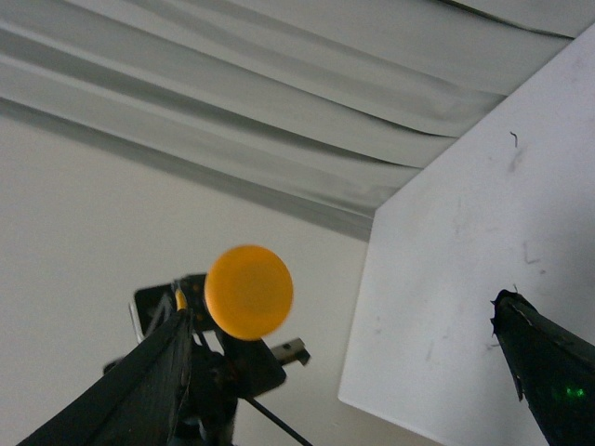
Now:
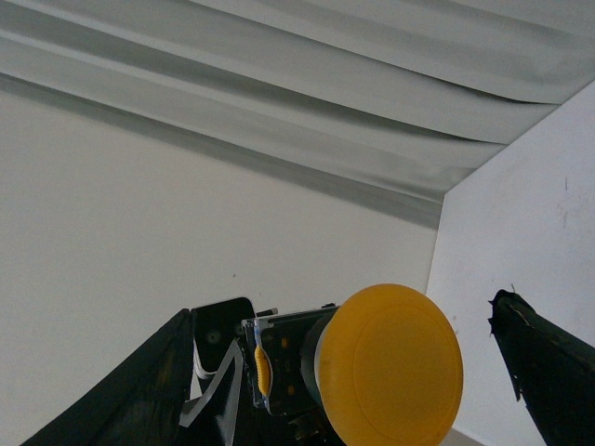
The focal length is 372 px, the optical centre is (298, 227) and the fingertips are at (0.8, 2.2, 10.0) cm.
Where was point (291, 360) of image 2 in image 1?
[199, 298]
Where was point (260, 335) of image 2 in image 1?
[180, 284]
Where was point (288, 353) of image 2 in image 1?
[197, 294]
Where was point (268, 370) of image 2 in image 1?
[183, 300]
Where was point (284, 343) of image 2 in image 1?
[194, 288]
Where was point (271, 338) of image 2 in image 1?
[187, 284]
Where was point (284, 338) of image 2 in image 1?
[195, 285]
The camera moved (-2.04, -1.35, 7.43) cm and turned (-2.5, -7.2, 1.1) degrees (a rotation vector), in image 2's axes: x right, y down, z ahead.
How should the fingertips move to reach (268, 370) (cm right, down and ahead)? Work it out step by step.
Match in image 1: (183, 300)
Lens distortion: small
Corrected for the turn = (183, 300) rotated by (2.5, 7.2, -1.1) degrees = (234, 283)
Parallax in y = 283 − 370 = -87 px
Pixels from centre = 283 − 227 = 56 px
Depth = (focal length × move down − pixels from centre × move ahead) / parallax = (372 × (-1.35) − 56 × 7.43) / (-87) = (-502.2 − 416.08) / (-87) = -918.28 / (-87) = 10.6 cm
Right of the camera = (x − centre x) × depth / focal length = (268 − 298) × 10.6 / 372 = -0.9 cm
Down from the camera = (y − centre y) × depth / focal length = (370 − 227) × 10.6 / 372 = 4.1 cm
Offset = (right, down, depth) − fingertips = (-0.9, 4.1, 10.6) − (0.8, 2.2, 10.0) = (-1.7, 1.9, 0.6) cm
Would closing now pinch that exact spot? no
